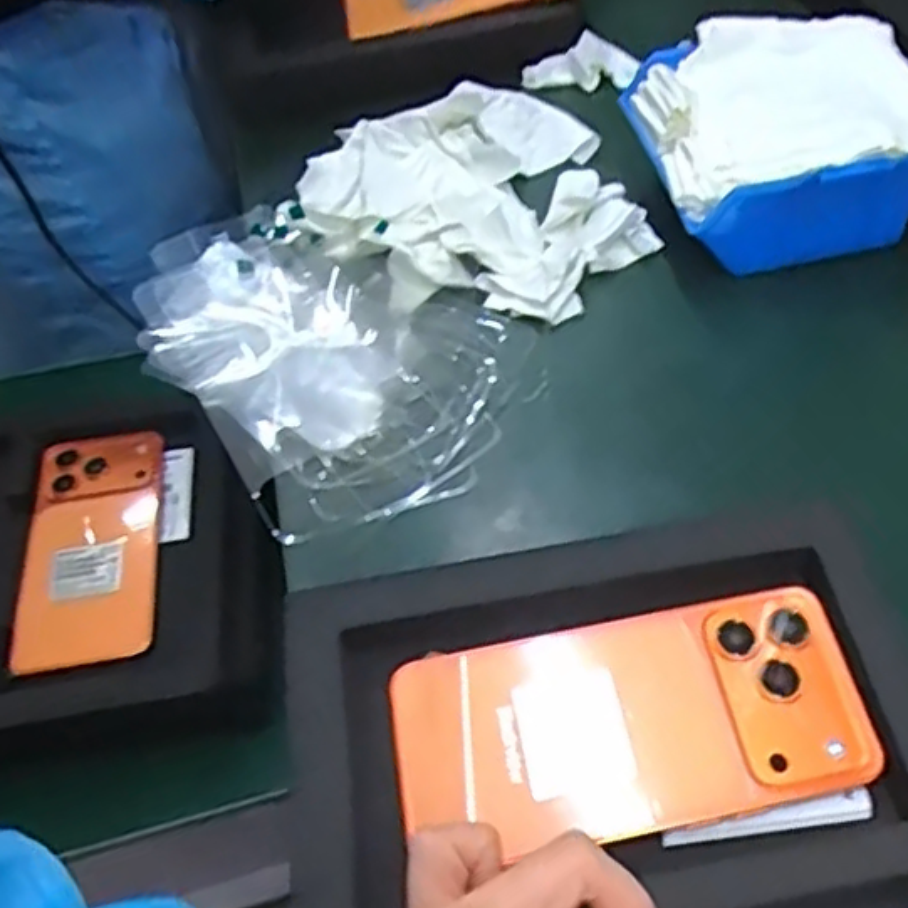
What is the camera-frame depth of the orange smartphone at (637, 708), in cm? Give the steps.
Edges: (396, 772), (857, 684)
Actual size parallel to the image plane ≈ 16.8 cm
Size in pixels = √((857 - 396)² + (772 - 684)²) = 469 px
Focal length ≈ 940 px
Depth = focal length × actual size / size in pixels = 940 × 16.8 / 469 = 33.7 cm
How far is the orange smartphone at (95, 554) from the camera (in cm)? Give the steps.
Edges: (93, 438), (79, 666)
Actual size parallel to the image plane ≈ 14.1 cm
Size in pixels = √((93 - 79)² + (666 - 438)²) = 228 px
Depth = focal length × actual size / size in pixels = 940 × 14.1 / 228 = 58.1 cm
